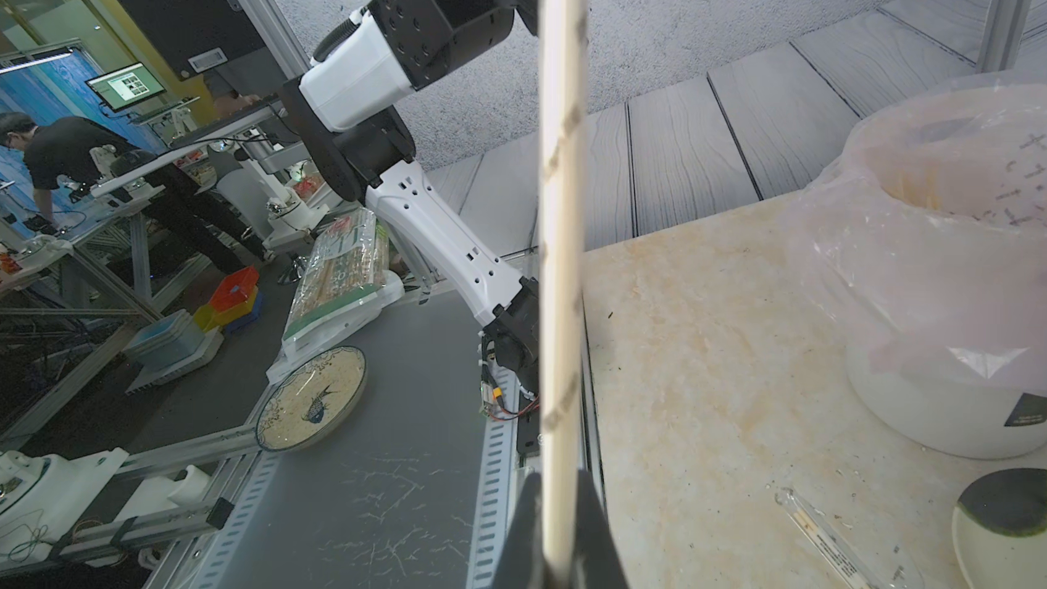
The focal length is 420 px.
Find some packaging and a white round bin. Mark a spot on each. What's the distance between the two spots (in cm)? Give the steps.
Packaging: pixel (973, 237), depth ≈ 24.5 cm
White round bin: pixel (953, 417), depth ≈ 33.4 cm
Gap across the image ≈ 15.1 cm
Depth gap = 33.4 − 24.5 = 8.9 cm
Distance = √(gap across the image² + depth gap²) = √(15.1² + 8.9²) = 17.5 cm
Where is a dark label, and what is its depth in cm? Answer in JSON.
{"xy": [1031, 412], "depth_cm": 30.7}
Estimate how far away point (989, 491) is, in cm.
32.8
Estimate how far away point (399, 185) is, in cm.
44.2
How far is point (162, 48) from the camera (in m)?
0.626
